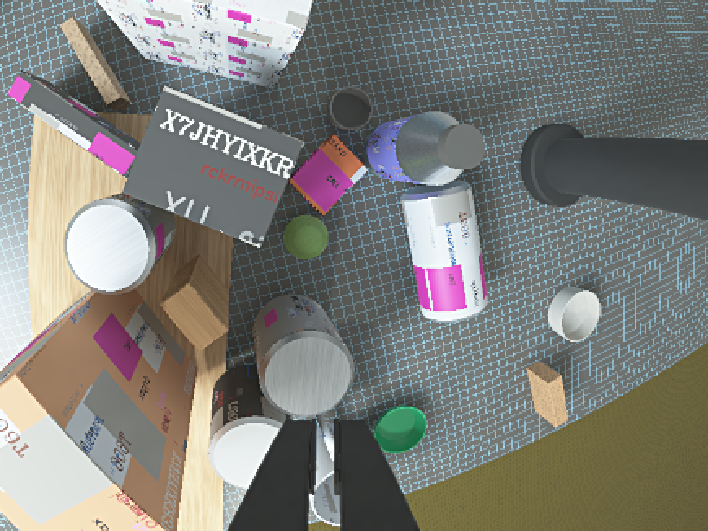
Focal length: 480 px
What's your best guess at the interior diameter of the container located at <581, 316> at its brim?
around 6.0 centimeters
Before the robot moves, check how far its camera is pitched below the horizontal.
around 71 deg
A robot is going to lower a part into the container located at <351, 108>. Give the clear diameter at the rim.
around 3.6 centimeters
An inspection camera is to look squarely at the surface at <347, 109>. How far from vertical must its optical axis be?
around 0 deg
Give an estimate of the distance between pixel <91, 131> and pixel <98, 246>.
around 9.5 centimeters
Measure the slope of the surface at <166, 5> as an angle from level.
around 90 deg
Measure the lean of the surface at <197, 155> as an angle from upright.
around 90 deg
